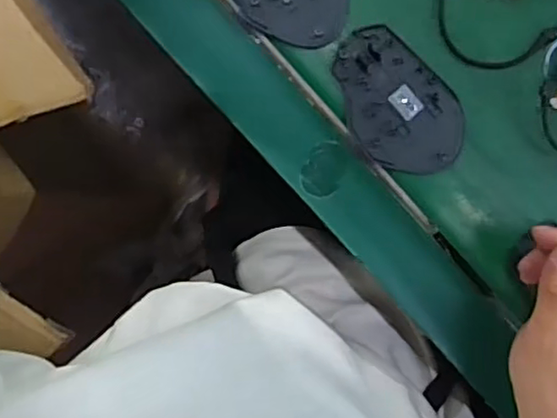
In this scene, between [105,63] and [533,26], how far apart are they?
2.662 feet

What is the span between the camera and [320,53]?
0.450 m

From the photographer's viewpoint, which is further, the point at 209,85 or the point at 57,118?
the point at 57,118

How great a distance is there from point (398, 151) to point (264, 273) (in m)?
0.194

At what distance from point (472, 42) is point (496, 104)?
0.047 metres

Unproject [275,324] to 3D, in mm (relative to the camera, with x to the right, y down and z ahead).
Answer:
(1, 88, 474)

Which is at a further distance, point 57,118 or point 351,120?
point 57,118

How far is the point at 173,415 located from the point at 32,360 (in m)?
0.133

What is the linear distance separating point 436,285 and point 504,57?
171 millimetres

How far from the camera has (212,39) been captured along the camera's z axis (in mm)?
462

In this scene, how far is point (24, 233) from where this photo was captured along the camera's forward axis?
107.8 cm

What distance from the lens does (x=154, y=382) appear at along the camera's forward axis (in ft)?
1.009

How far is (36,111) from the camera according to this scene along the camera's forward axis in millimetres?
514

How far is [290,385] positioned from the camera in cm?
41.0

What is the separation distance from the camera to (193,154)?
1.241 meters

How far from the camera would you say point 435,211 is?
0.438 meters

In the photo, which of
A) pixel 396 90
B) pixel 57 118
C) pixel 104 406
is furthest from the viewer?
pixel 57 118

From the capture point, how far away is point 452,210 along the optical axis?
43.5cm

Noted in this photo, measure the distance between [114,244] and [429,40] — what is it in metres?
0.877

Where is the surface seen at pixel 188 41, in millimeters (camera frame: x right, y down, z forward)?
(-58, -116, 465)

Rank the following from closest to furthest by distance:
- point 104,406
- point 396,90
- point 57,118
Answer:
point 104,406 → point 396,90 → point 57,118

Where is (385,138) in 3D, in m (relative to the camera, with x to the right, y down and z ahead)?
(0.079, -0.050, 0.442)
